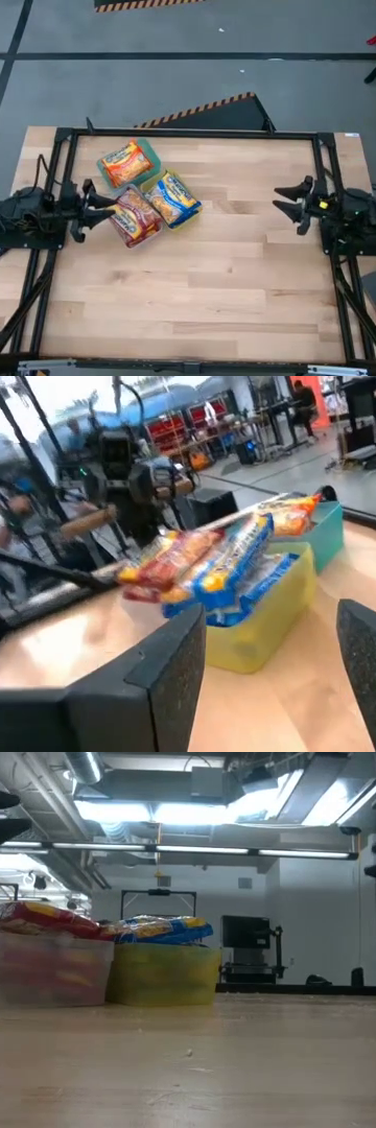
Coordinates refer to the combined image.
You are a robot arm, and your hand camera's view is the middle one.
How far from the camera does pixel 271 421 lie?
186.93 inches

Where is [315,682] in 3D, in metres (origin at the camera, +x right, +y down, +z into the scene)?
(0.122, 0.114, 0.309)

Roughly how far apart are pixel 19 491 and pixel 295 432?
391.8 centimetres

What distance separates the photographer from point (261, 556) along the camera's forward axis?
0.398 meters

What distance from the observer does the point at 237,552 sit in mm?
366

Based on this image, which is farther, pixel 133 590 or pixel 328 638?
pixel 133 590

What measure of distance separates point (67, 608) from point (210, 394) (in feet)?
15.015

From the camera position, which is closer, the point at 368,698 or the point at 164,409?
the point at 368,698

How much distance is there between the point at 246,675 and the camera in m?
0.358

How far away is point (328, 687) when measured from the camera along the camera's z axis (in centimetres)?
29.6

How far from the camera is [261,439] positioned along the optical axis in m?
4.824

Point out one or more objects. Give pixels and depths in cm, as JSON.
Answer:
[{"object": "yellow container", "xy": [260, 615], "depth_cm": 34.8}]

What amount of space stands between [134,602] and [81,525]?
1669 millimetres

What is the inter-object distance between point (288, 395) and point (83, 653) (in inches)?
200.09

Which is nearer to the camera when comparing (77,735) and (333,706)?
(77,735)

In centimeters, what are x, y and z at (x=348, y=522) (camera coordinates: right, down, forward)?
(30.4, -7.9, 60.5)

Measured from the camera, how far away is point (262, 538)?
0.395 m

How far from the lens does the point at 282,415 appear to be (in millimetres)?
4725
